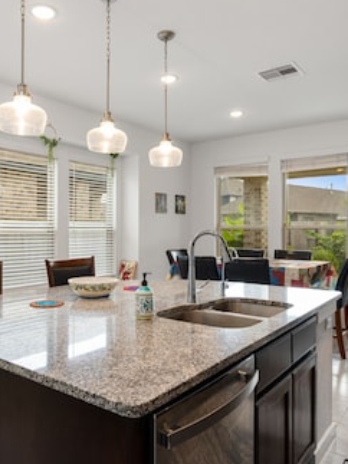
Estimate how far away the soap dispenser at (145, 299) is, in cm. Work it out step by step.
Edges: (143, 272), (145, 319)
Actual span: about 20.0 cm
Apparent span = sqrt((145 - 143)^2 + (319 - 272)^2) = 47 px
Focal length: about 410 px
Distance = focal length * actual span / apparent span = 410 * 20.0 / 47 = 174.5 cm
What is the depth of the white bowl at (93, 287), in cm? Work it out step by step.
Edges: (68, 283), (118, 283)
Actual span: about 28.0 cm
Apparent span = 118 - 68 = 50 px
Distance = focal length * actual span / apparent span = 410 * 28.0 / 50 = 229.6 cm
